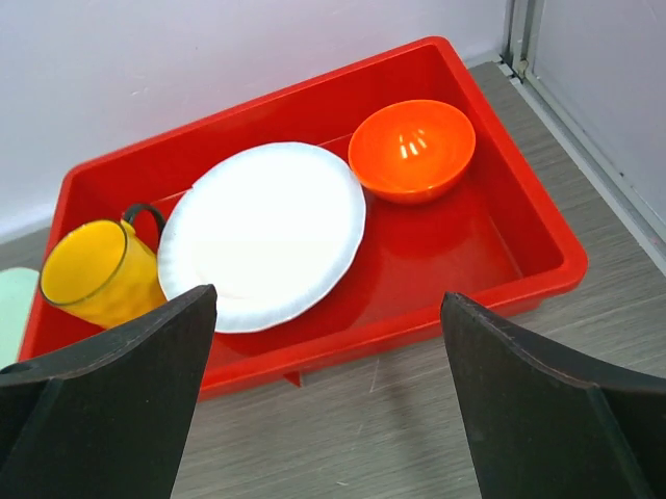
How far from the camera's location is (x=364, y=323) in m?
0.347

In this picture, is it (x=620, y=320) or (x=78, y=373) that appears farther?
(x=620, y=320)

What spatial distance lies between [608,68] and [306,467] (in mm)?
401

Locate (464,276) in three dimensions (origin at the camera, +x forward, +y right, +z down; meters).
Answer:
(0.347, 0.111, 0.023)

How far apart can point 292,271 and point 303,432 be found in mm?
135

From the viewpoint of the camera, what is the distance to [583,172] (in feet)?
1.230

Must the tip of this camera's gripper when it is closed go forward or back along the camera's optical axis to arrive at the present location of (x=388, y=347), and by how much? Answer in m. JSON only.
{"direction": "forward", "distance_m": 0.172}

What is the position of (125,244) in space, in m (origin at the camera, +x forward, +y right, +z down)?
(0.352, -0.182, -0.004)

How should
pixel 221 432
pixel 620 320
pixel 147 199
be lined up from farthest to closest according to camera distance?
pixel 147 199 → pixel 221 432 → pixel 620 320

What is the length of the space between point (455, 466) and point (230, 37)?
17.22 inches

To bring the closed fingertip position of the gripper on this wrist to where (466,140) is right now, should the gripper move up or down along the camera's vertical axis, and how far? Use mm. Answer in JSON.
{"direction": "up", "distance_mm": 113}

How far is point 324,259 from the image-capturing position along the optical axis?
36.2cm

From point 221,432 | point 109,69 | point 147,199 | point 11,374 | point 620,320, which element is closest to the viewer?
point 11,374

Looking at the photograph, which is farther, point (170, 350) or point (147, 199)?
point (147, 199)

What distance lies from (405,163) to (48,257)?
34.1 centimetres

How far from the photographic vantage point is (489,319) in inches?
4.41

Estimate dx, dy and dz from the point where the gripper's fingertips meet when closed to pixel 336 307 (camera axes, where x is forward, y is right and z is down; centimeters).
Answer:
(21.2, 0.5, 3.4)

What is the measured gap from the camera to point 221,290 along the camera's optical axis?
375 millimetres

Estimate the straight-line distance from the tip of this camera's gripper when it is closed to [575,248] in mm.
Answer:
192

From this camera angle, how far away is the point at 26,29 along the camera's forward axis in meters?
0.371

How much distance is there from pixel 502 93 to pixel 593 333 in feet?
0.929

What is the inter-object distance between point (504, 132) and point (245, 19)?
27.7 cm

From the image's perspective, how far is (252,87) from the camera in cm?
46.8

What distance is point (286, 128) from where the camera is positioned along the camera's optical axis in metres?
0.435

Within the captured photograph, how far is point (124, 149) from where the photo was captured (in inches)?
17.00

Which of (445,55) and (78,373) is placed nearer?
(78,373)

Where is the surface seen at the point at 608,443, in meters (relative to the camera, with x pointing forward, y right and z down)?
(0.061, 0.041, 0.029)
